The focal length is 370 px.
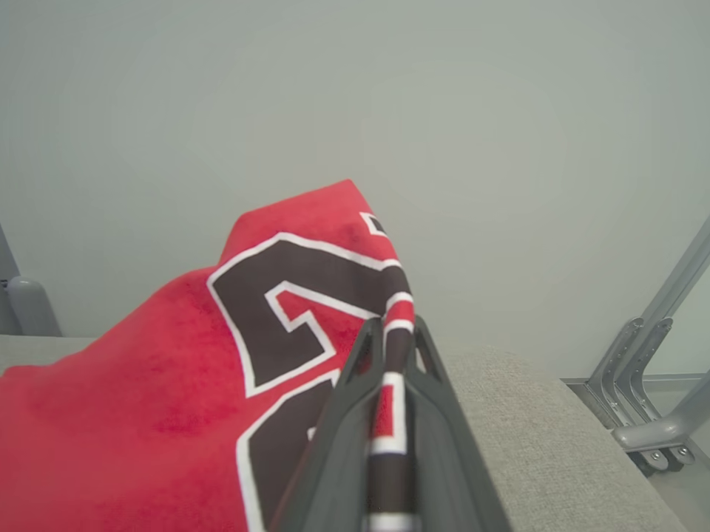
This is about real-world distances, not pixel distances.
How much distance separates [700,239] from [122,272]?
841 millimetres

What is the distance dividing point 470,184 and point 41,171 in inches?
19.18

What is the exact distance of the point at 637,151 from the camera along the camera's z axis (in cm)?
45.1

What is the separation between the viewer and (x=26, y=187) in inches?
17.00

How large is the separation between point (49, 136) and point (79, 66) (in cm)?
8.3

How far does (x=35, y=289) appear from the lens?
0.484 meters

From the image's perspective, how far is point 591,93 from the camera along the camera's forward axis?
41.5 cm

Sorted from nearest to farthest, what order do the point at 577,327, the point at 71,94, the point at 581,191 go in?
the point at 71,94
the point at 581,191
the point at 577,327

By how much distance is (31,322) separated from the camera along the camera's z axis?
49.3 cm

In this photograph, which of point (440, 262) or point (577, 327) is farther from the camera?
point (577, 327)

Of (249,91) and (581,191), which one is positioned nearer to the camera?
(249,91)

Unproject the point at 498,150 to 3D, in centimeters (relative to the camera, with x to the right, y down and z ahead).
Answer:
(17.5, -14.1, 44.3)

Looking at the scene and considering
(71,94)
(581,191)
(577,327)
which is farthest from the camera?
(577,327)

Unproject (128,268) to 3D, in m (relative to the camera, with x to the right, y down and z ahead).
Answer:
(-0.289, 0.004, 0.490)

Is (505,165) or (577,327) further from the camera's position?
(577,327)

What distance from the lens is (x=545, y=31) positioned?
0.383 m

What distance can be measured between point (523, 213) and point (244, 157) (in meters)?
0.360

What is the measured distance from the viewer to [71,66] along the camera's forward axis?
0.377m

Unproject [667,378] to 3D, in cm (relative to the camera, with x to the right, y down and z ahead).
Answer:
(58.9, 21.1, 61.5)

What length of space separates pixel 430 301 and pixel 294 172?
0.268m

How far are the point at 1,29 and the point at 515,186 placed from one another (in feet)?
1.822

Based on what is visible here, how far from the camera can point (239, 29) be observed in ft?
1.218

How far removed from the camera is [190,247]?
48.0 cm
